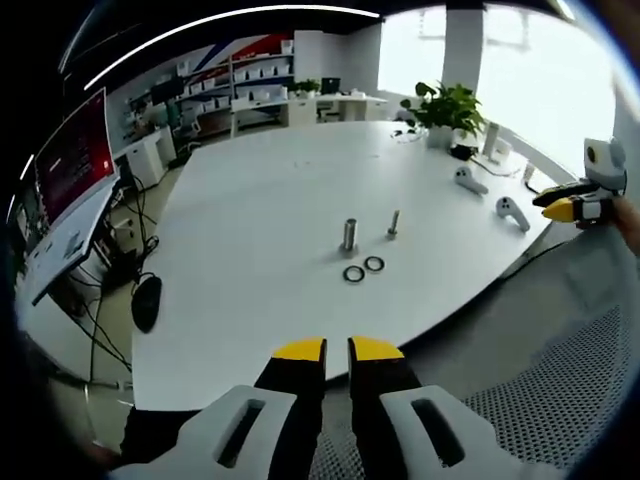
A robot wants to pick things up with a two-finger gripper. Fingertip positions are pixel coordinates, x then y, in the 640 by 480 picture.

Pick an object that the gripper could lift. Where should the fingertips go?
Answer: [[340, 229], [359, 244]]

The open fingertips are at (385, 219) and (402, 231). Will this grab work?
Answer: Yes

